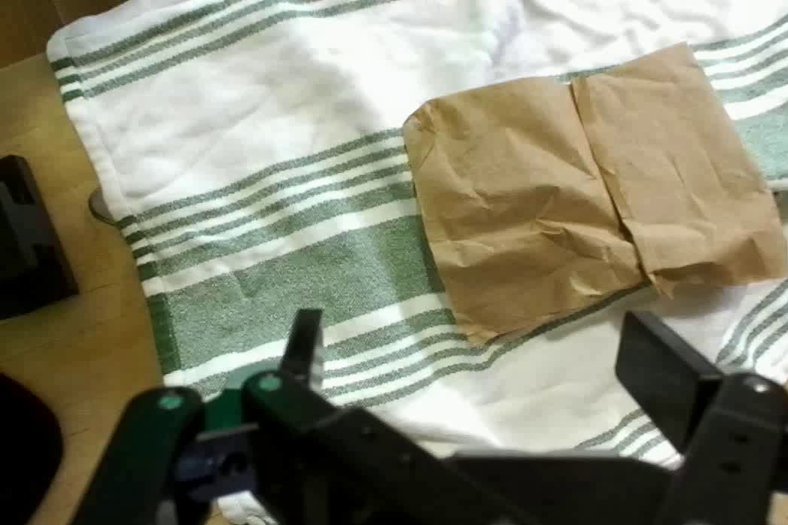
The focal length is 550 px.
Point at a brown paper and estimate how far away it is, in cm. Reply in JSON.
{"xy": [533, 253], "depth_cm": 35.2}
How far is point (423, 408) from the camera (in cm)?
37.0
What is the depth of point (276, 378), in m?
0.12
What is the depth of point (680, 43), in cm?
36.5
